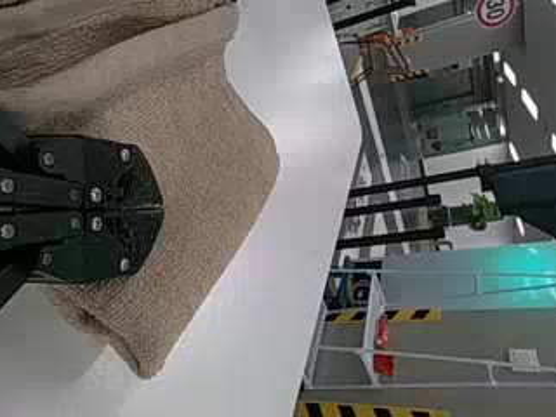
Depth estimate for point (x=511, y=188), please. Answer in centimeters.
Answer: 187.7 cm.
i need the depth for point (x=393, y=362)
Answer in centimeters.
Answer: 188.0 cm.
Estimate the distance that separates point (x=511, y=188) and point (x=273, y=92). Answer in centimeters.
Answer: 186.1 cm.
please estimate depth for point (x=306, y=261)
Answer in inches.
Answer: 18.2 in.
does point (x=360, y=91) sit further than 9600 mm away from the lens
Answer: No.
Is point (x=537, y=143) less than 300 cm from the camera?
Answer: No.
